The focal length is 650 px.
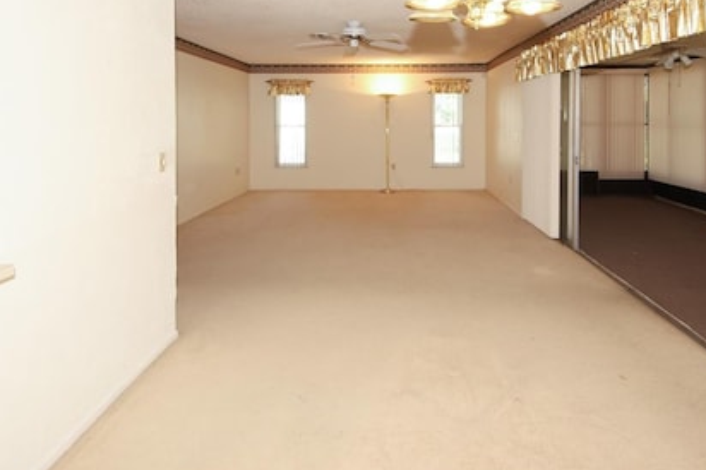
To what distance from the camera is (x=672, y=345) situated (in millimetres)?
3802

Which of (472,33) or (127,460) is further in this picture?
(472,33)

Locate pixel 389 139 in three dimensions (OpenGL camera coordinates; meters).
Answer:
(0.75, 1.90, -12.87)

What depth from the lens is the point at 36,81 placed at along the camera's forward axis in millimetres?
2697

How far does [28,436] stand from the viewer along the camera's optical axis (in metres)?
2.63

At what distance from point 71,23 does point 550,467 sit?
274 cm

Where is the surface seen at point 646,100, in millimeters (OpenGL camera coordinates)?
(5686, 2604, -11949)

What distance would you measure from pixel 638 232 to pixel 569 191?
5.43 ft

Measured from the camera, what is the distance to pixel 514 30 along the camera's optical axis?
304 inches

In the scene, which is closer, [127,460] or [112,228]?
[127,460]

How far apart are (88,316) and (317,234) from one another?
511 cm

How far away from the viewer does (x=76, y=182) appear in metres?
3.03

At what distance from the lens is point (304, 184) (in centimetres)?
1323

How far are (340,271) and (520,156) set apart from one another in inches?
169

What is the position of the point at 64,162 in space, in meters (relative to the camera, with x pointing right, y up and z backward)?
(-1.22, 0.31, -2.92)

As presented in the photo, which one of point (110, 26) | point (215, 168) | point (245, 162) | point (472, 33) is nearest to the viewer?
point (110, 26)

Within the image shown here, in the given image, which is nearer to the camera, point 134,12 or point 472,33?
point 134,12

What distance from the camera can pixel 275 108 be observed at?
13016 mm

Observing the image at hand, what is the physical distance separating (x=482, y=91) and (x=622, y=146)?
299cm

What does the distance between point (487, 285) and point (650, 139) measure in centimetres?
839

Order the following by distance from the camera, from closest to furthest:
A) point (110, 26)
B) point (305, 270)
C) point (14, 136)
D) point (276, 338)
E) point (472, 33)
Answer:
point (14, 136) < point (110, 26) < point (276, 338) < point (305, 270) < point (472, 33)

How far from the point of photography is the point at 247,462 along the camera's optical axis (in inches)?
105

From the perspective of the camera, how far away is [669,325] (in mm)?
4204
